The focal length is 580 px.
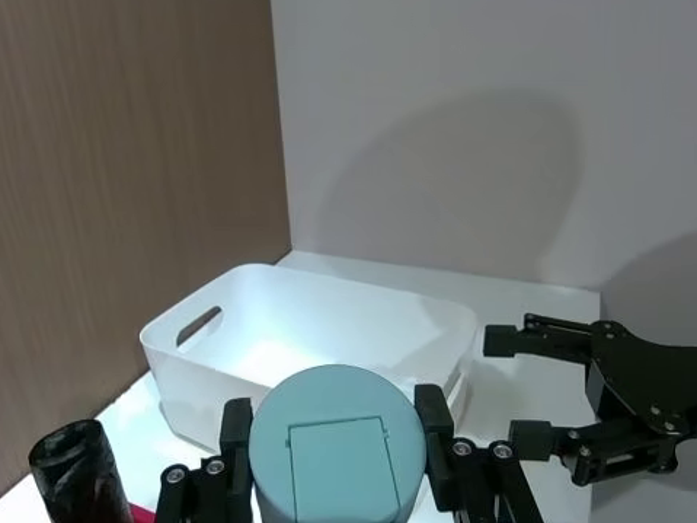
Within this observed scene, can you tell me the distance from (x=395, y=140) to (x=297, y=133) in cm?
16.3

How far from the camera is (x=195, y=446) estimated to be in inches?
23.08

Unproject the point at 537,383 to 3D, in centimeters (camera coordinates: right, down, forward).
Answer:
(21.1, 13.6, 66.6)

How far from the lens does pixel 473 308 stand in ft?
2.69

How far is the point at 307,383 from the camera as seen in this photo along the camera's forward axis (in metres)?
0.18

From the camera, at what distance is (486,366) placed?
0.70 metres

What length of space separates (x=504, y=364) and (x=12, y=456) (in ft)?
1.76

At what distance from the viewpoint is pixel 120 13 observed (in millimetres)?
574

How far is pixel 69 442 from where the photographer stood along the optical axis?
1.182ft

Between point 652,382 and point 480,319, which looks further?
point 480,319

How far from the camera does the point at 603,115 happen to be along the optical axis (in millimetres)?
742

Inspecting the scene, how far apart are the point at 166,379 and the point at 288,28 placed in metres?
0.56

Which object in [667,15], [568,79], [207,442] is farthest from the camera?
[568,79]

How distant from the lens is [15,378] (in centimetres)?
52.7

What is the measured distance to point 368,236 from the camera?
3.103 feet

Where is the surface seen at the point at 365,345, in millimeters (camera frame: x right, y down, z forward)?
(19, 96, 667)

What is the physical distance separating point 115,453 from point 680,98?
0.76m

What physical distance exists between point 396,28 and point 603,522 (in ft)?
2.87

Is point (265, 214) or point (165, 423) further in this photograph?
point (265, 214)

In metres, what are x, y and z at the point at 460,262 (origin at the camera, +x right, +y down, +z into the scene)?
(0.173, 0.001, 0.907)

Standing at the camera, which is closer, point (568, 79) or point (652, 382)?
point (652, 382)

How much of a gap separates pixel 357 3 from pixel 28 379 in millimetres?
626

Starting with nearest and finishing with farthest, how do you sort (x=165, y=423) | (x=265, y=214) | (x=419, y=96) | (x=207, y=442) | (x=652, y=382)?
(x=652, y=382) → (x=207, y=442) → (x=165, y=423) → (x=419, y=96) → (x=265, y=214)
